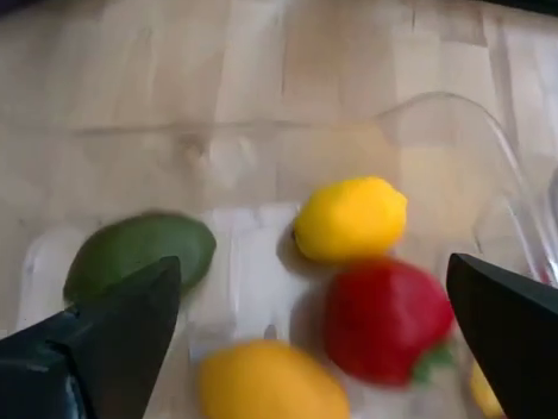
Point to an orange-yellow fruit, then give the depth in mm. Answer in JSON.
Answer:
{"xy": [262, 383], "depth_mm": 174}

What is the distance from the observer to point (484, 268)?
0.096m

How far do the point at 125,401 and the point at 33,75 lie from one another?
260 millimetres

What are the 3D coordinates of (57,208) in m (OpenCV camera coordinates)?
(-0.134, 0.000, 0.231)

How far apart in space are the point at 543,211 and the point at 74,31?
1.246 feet

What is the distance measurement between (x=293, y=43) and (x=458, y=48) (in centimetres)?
15.5

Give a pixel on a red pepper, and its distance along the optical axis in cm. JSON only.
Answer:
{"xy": [388, 321], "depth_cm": 18.1}

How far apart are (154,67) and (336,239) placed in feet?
0.603

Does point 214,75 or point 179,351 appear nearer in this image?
point 179,351

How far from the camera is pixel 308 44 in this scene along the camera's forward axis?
1.039ft

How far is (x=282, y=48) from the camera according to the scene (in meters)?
0.310

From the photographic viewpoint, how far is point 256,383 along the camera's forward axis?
0.174 meters

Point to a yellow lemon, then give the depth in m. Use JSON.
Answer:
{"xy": [351, 218], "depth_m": 0.212}

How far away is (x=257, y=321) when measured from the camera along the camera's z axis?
23.1cm

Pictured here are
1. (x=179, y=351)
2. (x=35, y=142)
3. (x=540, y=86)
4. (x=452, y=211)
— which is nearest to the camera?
(x=179, y=351)

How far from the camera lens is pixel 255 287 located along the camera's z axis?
0.781ft

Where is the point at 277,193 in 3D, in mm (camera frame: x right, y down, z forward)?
(-1, -11, 264)

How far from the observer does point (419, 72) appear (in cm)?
33.1

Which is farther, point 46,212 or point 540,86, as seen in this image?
point 540,86

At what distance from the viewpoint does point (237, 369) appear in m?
0.177

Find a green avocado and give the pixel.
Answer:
(137, 254)
